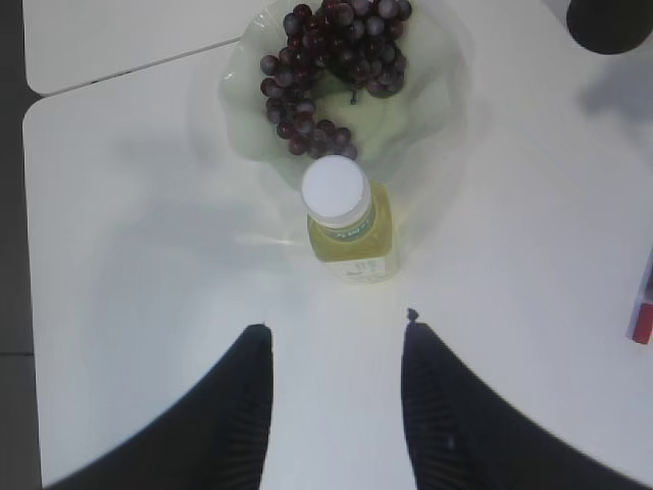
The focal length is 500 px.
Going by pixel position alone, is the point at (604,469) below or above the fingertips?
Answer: In the camera image, the point at (604,469) is below the fingertips.
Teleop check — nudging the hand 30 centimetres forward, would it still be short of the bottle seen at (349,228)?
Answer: No
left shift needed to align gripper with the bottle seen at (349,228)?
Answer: No
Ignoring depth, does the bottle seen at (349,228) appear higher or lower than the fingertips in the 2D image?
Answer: The bottle seen at (349,228) is higher in the 2D image.
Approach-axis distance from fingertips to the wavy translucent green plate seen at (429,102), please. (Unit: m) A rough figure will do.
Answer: About 0.38 metres.
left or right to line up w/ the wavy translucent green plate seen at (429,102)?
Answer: Right, I think.
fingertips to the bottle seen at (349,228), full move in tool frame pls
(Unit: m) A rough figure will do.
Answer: It's 0.01 metres right, 0.04 metres down and 0.19 metres forward in the gripper's frame.
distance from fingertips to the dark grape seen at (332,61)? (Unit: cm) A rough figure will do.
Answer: Looks like 40 centimetres.
